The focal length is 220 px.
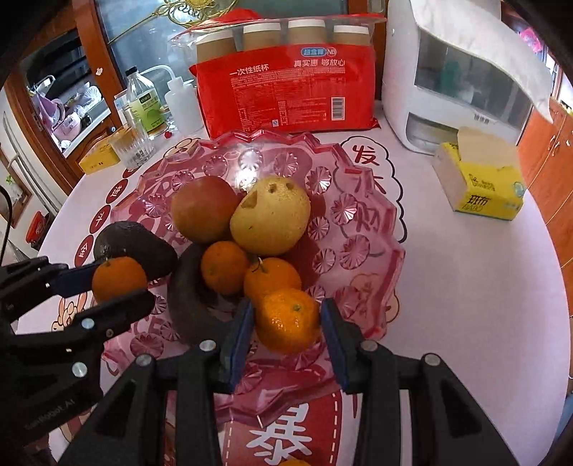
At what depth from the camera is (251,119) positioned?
29.0cm

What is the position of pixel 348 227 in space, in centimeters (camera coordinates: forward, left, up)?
(17.6, -5.1, 1.6)

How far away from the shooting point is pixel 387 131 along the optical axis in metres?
0.320

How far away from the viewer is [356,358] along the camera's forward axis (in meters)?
0.073

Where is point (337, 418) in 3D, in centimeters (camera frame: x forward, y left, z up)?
(13.4, -4.0, -13.9)

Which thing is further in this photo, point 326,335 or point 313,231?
point 313,231

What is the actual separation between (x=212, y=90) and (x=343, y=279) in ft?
0.991

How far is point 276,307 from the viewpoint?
0.114m

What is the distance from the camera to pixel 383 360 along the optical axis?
6.7cm

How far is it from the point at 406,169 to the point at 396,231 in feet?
0.388

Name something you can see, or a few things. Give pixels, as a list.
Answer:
- pink glass fruit bowl (358, 168)

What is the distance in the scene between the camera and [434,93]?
183 mm

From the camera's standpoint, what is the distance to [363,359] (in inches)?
2.81

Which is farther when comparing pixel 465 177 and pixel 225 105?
pixel 225 105

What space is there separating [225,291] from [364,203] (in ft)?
0.440

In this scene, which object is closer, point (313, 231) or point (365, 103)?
point (313, 231)

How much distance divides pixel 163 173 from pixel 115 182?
252 mm

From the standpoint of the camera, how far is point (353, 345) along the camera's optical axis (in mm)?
79
